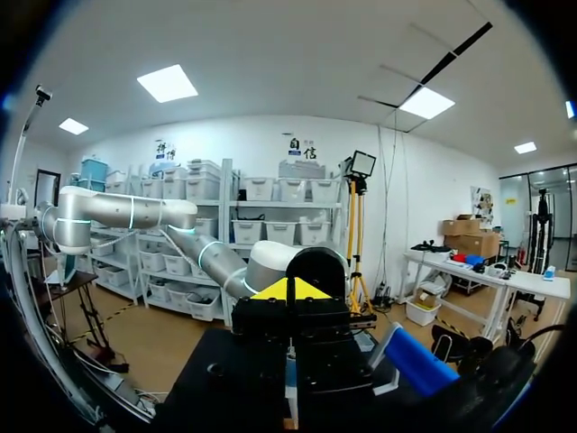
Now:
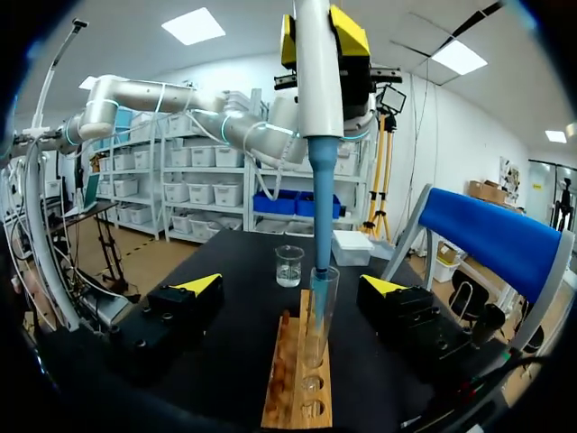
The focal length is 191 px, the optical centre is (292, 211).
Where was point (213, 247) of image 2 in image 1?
[204, 353]
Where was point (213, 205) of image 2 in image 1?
[189, 276]
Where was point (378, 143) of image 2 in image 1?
[349, 210]
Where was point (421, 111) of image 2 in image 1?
[390, 163]
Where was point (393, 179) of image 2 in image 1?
[366, 237]
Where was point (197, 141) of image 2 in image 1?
hidden
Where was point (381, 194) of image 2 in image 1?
[356, 256]
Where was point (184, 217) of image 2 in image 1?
[161, 286]
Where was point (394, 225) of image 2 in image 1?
[371, 281]
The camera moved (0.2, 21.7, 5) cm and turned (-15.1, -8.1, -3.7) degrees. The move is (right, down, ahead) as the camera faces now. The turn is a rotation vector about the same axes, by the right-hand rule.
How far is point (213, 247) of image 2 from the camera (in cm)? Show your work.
Same point in image 1: (204, 353)
Lens distortion: too large to triangulate
Depth by eye: about 58.1 cm
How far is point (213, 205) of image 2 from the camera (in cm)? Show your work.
Same point in image 1: (189, 276)
Lens distortion: too large to triangulate
Depth by eye: about 197.5 cm
